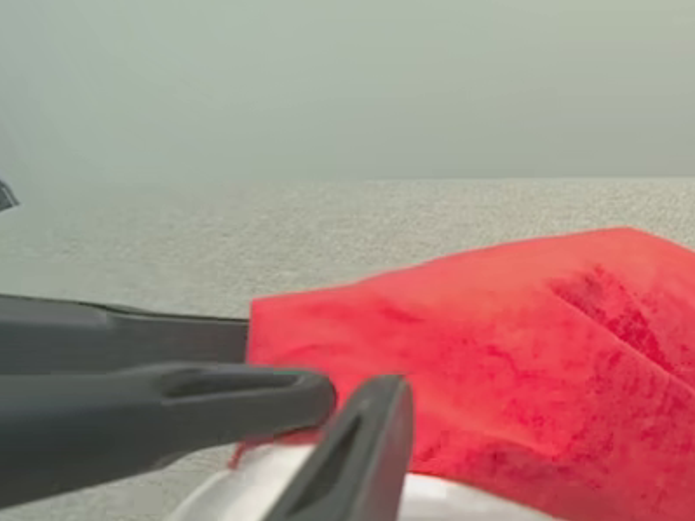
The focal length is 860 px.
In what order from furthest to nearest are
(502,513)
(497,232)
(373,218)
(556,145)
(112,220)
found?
1. (556,145)
2. (112,220)
3. (373,218)
4. (497,232)
5. (502,513)

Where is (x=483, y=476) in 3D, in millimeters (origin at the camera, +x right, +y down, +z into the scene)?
(27, 44, 171)

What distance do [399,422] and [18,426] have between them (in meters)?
0.064

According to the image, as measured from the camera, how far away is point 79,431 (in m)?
0.142

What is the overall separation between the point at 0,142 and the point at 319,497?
114.2 cm

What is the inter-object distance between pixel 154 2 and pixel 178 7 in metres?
0.027

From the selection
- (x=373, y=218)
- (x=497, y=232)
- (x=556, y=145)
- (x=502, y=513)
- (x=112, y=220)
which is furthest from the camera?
(x=556, y=145)

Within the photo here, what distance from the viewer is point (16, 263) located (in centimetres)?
57.0

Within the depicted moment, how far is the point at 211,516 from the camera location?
0.164 m

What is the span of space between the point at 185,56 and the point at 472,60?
1.018 ft

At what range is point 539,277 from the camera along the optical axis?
20.1cm

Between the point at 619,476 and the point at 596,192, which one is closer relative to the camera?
the point at 619,476

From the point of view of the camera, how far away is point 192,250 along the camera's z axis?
508 mm

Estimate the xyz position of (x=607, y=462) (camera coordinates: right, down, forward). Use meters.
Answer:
(0.057, 0.045, 0.181)

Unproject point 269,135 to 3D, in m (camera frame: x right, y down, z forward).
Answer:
(-0.075, -0.128, 0.943)

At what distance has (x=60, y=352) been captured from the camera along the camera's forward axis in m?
0.194

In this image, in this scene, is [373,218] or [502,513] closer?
[502,513]

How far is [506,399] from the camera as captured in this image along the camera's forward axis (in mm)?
180

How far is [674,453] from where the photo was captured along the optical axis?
0.189 metres

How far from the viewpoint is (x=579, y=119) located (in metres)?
0.759

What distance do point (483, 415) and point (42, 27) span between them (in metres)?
0.938

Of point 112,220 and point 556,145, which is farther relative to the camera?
point 556,145

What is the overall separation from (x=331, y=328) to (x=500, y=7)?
0.607 m
